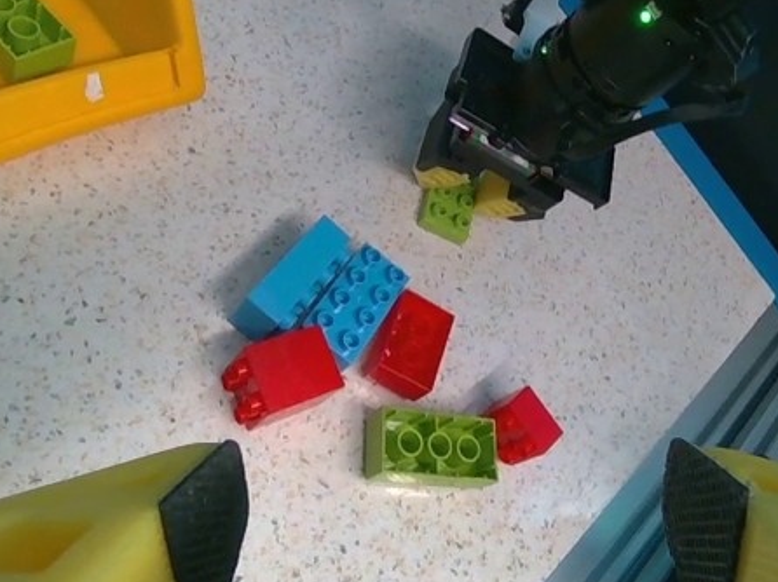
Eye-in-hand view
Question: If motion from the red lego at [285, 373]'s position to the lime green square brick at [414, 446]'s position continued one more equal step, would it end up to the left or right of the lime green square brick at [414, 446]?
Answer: right

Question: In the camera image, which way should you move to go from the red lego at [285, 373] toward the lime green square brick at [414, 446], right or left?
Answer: right

